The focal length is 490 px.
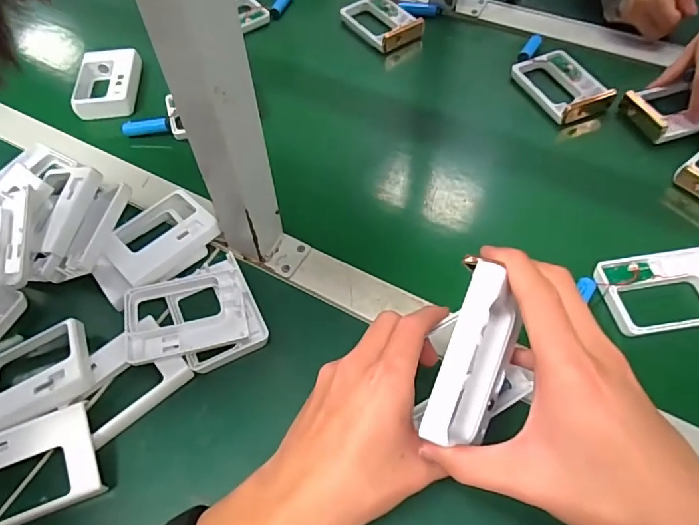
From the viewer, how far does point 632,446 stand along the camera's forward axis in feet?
0.708

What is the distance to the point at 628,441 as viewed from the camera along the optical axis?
0.216 meters

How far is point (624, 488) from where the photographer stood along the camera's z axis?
21.3 centimetres

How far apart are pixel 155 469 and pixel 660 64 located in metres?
0.660

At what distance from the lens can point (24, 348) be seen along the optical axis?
38.8 cm

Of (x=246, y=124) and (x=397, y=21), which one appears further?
(x=397, y=21)

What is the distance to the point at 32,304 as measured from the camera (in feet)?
1.385

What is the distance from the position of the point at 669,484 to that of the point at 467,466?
0.273 feet

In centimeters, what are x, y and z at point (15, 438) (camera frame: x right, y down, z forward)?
(-23.9, 12.6, 33.5)

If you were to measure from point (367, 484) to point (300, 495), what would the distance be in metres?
0.034

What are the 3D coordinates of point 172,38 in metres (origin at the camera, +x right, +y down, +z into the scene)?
(-0.096, -0.120, 0.260)

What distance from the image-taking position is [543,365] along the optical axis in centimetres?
22.8

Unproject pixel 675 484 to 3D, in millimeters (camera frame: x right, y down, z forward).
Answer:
(139, 95, 218)

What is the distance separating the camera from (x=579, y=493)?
0.219 m

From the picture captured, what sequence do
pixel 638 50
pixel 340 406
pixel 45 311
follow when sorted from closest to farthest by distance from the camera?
pixel 340 406
pixel 45 311
pixel 638 50

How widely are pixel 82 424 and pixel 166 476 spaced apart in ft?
0.233

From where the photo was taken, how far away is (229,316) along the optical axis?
393 millimetres

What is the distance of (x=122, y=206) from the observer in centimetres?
44.0

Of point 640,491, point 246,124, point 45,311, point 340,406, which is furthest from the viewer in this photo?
point 45,311

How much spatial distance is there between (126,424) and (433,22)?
609 mm

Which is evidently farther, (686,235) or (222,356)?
(686,235)

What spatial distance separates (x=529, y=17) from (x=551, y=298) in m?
0.543

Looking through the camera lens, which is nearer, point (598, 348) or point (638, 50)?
point (598, 348)
